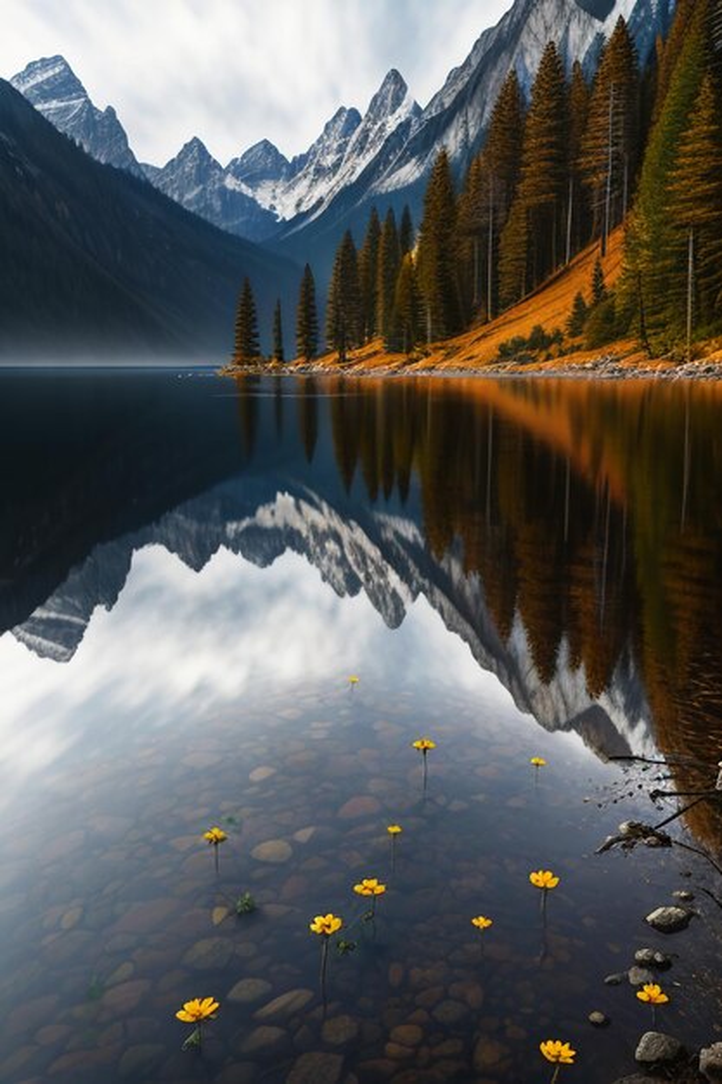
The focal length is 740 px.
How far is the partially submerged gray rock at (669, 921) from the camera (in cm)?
457.8
